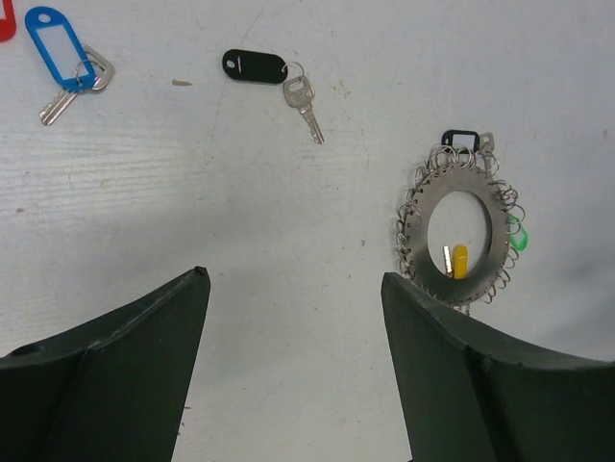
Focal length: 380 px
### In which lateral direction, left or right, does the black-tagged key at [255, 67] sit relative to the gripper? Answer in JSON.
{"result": "left"}

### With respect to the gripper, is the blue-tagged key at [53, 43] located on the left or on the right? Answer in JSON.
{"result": "left"}

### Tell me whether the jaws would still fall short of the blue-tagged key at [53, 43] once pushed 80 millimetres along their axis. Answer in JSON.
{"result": true}

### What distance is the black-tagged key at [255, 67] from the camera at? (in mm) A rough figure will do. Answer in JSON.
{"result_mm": 266}

